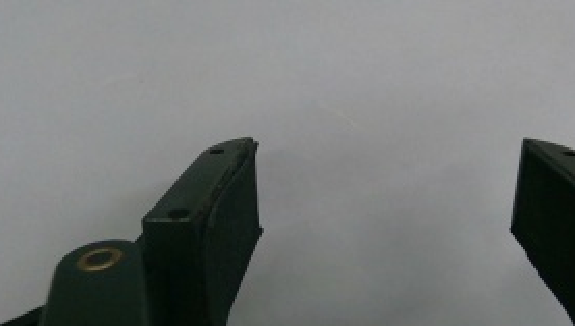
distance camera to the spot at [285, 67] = 5.9in
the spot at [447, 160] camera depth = 5.4in
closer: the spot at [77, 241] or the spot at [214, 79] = The spot at [77, 241]
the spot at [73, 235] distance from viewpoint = 4.9in
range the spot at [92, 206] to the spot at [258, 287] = 1.9in
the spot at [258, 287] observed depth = 4.7in
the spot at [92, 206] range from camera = 5.0in
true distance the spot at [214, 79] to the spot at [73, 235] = 2.3in
